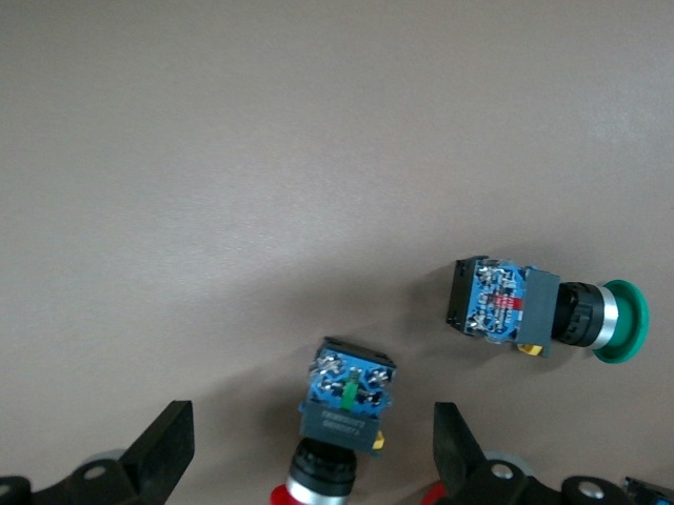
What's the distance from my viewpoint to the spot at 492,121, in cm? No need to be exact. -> Estimated at 20 cm.
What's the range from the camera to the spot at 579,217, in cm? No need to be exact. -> I'd say 21 cm.
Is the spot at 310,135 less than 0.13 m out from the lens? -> No.
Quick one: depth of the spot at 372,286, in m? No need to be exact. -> About 0.20 m from the camera.
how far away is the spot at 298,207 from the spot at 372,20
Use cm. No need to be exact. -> I'd say 10 cm.
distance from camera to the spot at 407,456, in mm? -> I'd estimate 201 mm.
